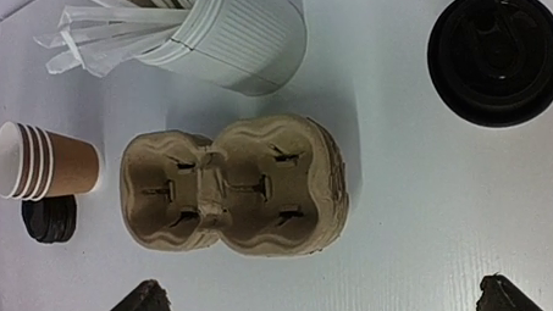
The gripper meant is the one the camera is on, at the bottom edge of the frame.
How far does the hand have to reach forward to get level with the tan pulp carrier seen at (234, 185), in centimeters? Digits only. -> 20.2
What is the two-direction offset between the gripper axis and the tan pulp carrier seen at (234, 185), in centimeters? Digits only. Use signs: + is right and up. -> [-7.1, -12.4]
